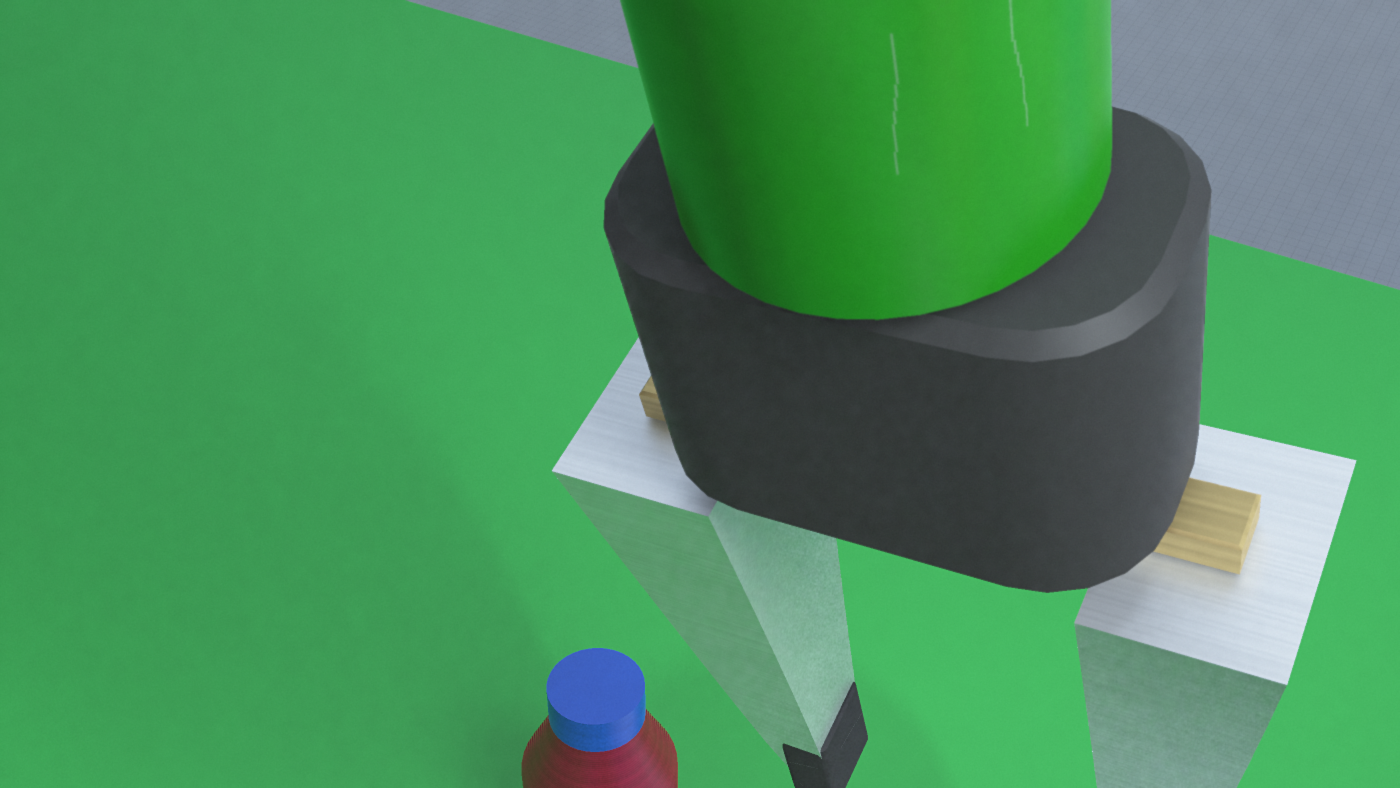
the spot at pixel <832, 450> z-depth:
0.198 metres
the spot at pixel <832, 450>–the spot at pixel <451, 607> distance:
0.516 metres
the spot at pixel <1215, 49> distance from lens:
2.794 metres
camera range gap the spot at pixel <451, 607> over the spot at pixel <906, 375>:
0.513 metres
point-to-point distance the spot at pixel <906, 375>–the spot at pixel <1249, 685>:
0.062 metres
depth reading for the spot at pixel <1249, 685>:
0.201 metres
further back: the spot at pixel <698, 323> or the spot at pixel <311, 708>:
The spot at pixel <311, 708>
